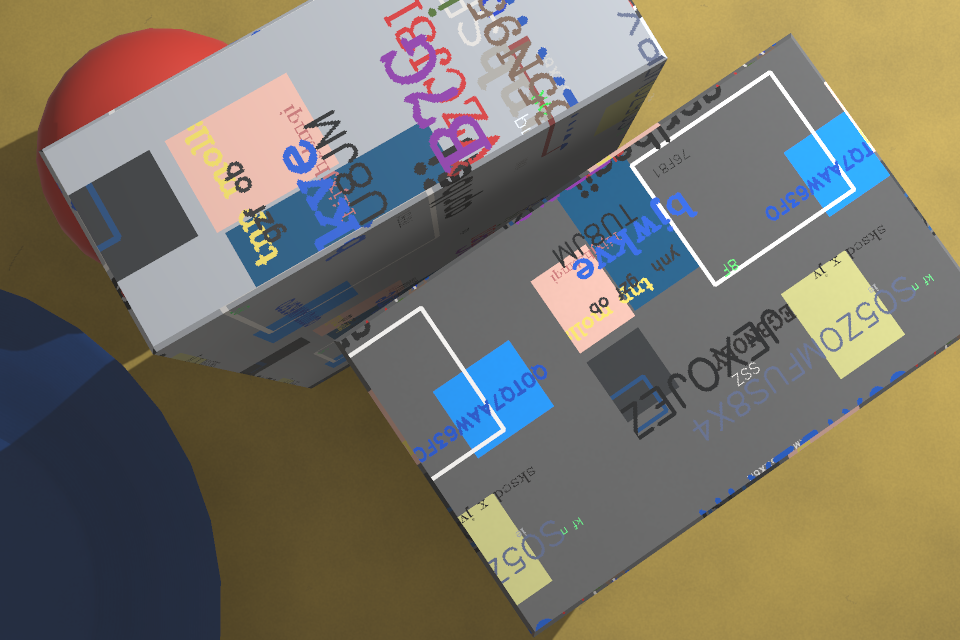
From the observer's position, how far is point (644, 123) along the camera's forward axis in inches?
14.30

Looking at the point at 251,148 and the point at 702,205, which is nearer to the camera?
the point at 251,148

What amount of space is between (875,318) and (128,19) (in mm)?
262

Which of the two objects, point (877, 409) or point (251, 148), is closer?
point (251, 148)

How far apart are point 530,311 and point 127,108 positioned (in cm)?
7.2

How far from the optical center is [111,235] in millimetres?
175

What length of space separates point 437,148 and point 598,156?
0.214 feet

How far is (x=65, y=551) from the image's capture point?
34.5 centimetres

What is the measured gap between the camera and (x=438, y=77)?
0.178 meters

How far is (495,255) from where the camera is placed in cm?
19.7

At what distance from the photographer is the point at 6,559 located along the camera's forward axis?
34.5 centimetres

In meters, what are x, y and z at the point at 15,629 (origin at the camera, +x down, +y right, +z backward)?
(0.092, -0.138, -0.343)

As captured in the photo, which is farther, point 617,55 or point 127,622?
point 127,622

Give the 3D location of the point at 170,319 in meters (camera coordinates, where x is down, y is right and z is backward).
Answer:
(0.000, -0.047, -0.174)

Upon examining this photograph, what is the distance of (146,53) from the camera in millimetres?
302

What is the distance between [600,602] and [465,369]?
177 millimetres

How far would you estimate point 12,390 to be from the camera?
343 mm
